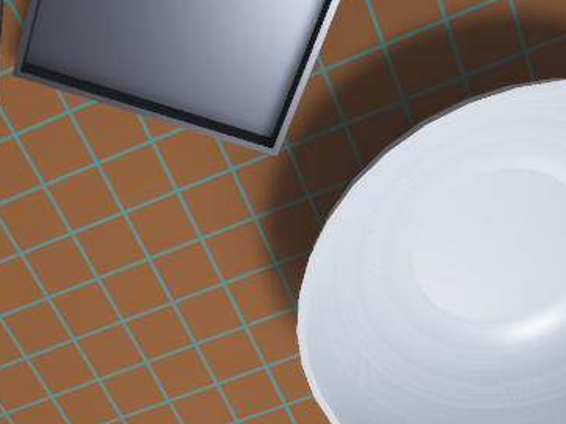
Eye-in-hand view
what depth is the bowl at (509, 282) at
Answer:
391 millimeters
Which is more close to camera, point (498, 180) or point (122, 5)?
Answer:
Point (122, 5)
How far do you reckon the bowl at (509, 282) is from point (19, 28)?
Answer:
241 millimeters
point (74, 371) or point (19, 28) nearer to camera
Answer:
Point (19, 28)
